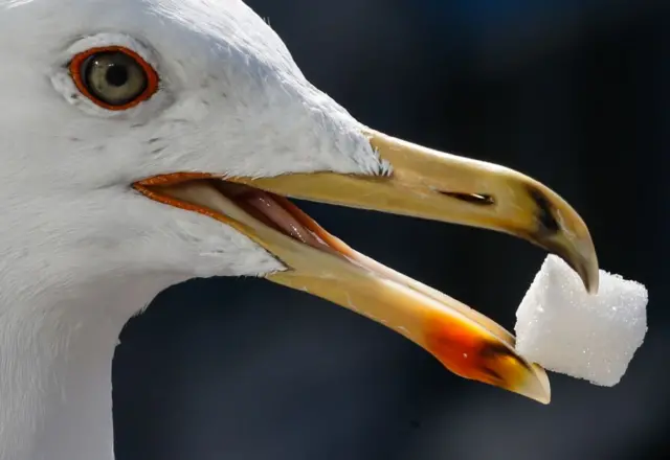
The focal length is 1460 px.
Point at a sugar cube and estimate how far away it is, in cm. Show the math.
Position in the image: (581, 323)
Edge pixels: (517, 309), (643, 338)
Span in pixels = √((643 - 517)² + (338 - 309)²) = 129 px
Actual span ≈ 2.3 cm
Depth = focal length · actual span / span in pixels = 1460 · 2.3 / 129 = 26.0 cm
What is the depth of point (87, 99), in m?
0.22
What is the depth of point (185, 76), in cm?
22.0
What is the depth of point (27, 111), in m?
0.22
